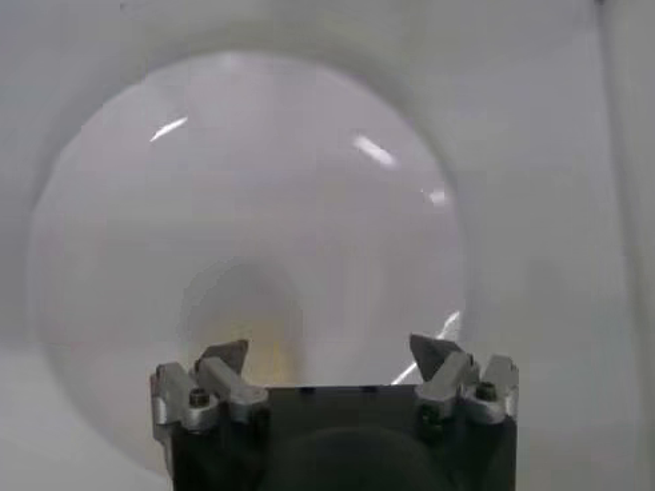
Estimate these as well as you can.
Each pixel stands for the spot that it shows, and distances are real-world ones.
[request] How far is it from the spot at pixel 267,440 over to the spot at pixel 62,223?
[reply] Approximately 9.4 in.
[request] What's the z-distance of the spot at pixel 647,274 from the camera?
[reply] Approximately 15.8 in.
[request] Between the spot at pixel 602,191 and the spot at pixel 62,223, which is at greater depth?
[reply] The spot at pixel 602,191.
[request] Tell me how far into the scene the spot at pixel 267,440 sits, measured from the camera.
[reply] Approximately 5.4 in.
